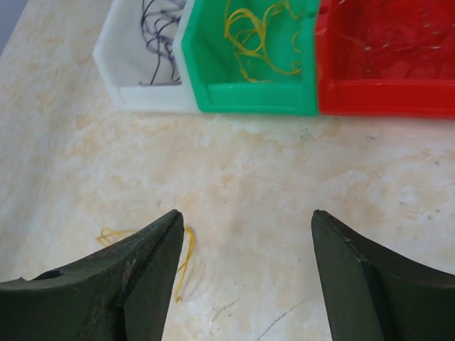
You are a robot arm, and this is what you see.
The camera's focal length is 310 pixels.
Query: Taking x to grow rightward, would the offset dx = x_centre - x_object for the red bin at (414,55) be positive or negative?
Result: Negative.
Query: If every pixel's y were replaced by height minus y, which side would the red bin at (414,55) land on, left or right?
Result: Right.
